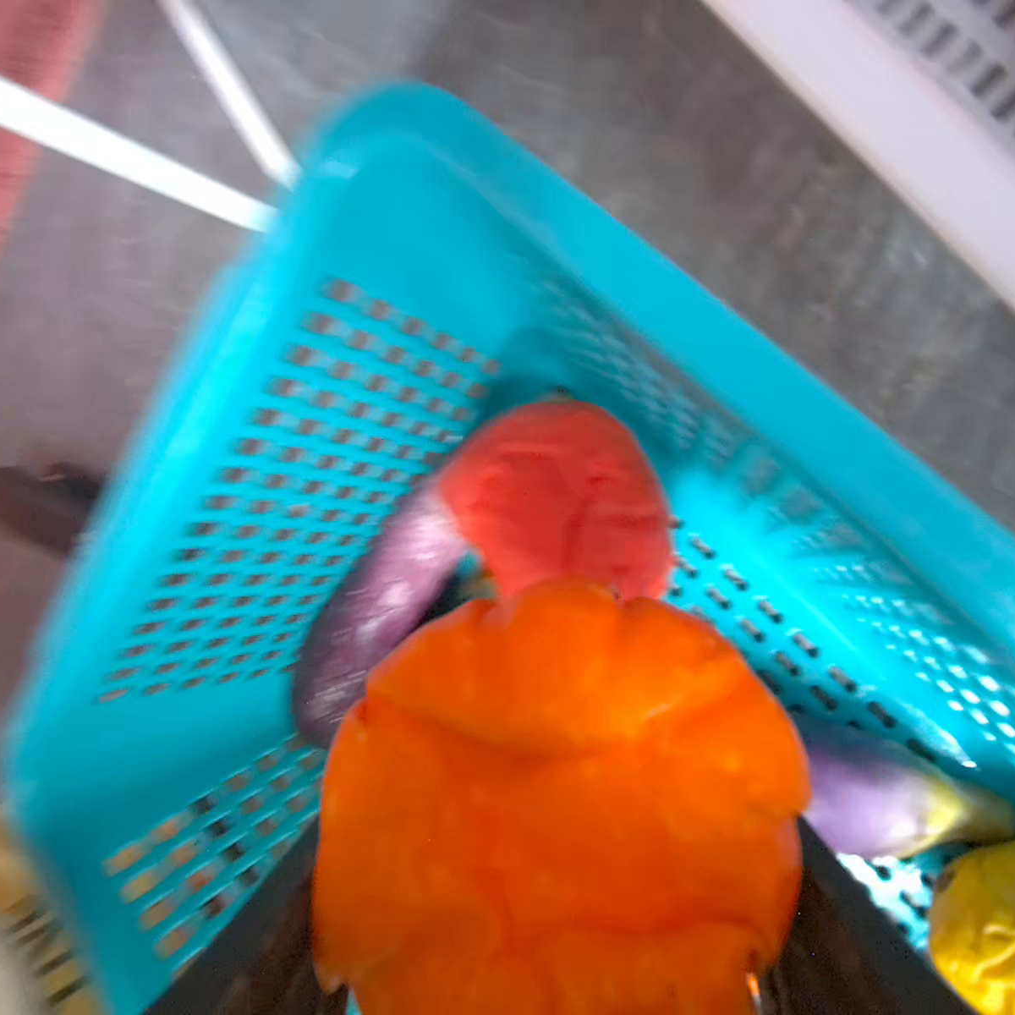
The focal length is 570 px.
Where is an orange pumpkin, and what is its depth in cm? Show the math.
Pixel: (566, 794)
Endpoints: (323, 797), (807, 797)
Apparent size = 807 - 323 = 484 px
Actual size ~ 6.1 cm
Depth = focal length * actual size / apparent size = 570 * 6.1 / 484 = 7.2 cm
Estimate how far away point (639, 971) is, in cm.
6.2
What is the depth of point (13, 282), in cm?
35.6
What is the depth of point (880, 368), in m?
0.185
